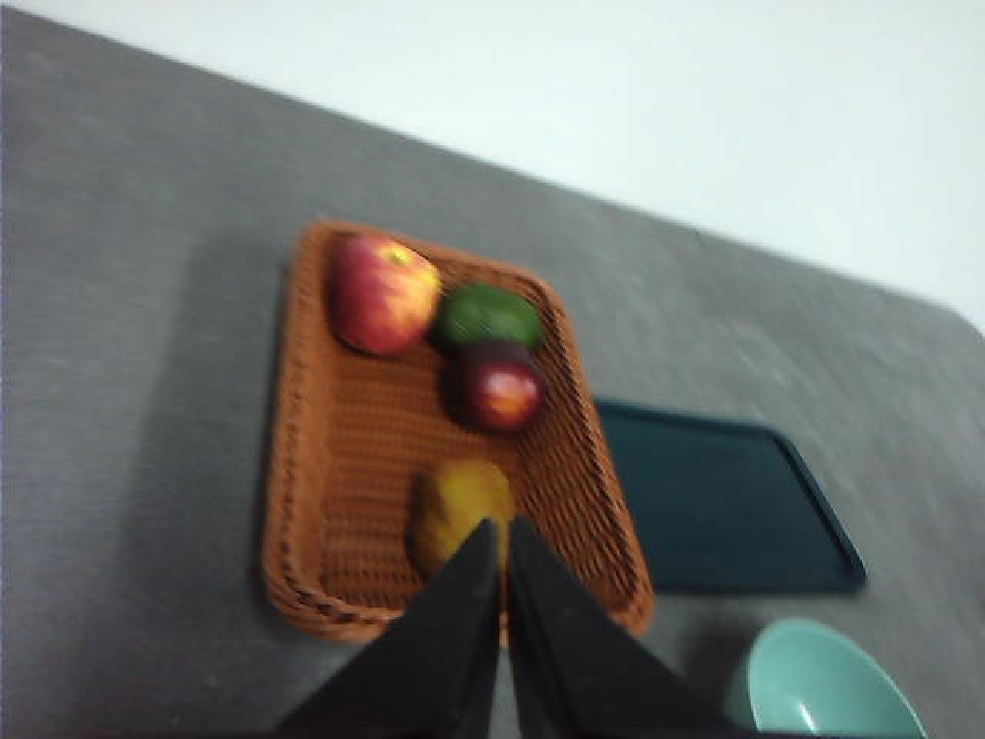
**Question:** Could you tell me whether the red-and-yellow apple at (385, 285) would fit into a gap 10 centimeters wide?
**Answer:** Yes.

